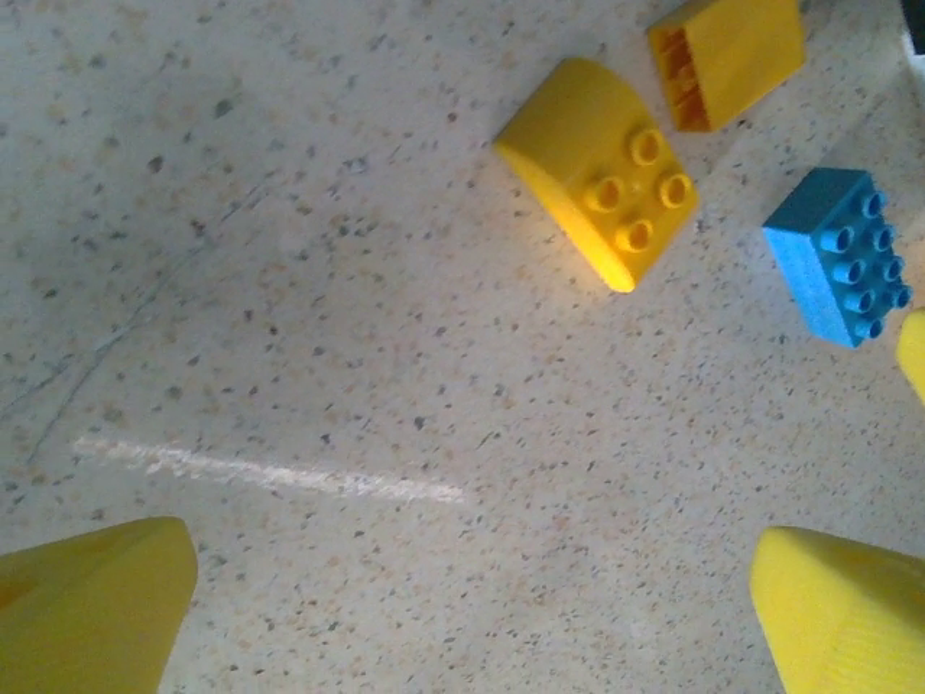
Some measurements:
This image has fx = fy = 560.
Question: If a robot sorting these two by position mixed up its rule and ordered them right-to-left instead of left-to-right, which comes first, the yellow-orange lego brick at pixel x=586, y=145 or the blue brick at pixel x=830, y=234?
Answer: the blue brick

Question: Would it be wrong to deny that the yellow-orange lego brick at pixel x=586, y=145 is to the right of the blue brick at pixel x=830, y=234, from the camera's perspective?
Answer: no

